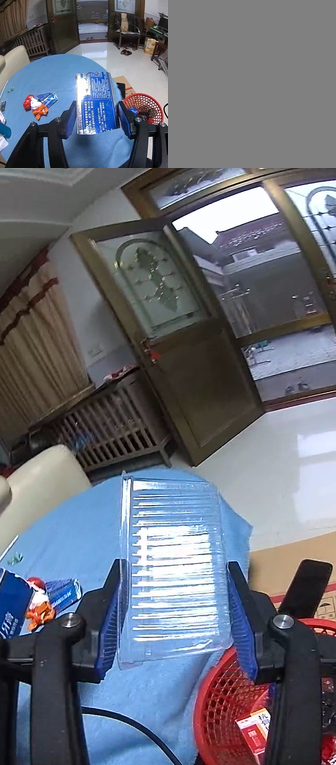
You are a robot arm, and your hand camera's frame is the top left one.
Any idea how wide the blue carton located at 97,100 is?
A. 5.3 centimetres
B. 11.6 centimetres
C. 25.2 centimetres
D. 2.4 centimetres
A
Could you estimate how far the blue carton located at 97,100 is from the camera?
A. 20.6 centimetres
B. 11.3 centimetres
B
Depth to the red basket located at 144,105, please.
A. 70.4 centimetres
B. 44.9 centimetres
B
